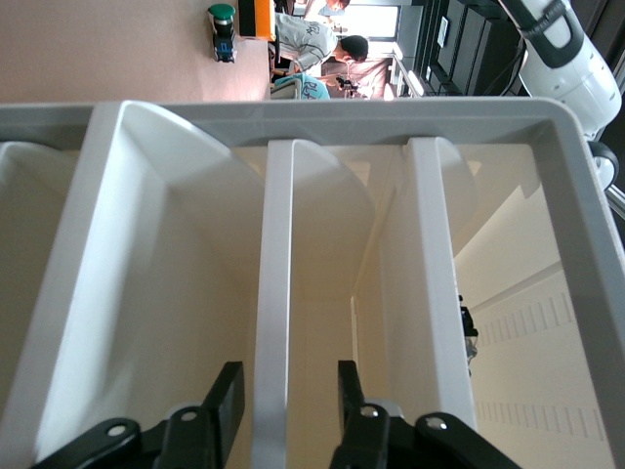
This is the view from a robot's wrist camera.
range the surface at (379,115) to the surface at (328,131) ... 2.4 centimeters.
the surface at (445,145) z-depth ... 18.2 centimeters.
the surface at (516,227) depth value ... 20.8 centimeters.
